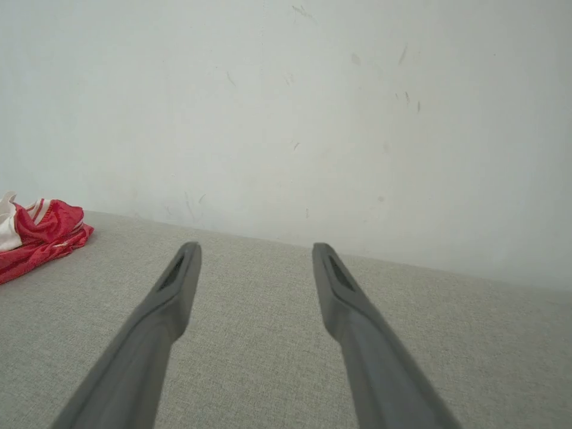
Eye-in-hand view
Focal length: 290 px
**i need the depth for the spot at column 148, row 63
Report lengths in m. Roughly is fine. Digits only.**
0.51

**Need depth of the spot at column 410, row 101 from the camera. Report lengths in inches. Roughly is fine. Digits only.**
17

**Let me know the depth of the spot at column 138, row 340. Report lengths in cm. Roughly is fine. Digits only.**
7

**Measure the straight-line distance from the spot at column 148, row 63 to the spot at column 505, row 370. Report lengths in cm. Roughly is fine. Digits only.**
65

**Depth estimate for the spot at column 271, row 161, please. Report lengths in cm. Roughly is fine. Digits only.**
53

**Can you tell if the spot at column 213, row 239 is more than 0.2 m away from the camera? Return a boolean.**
true

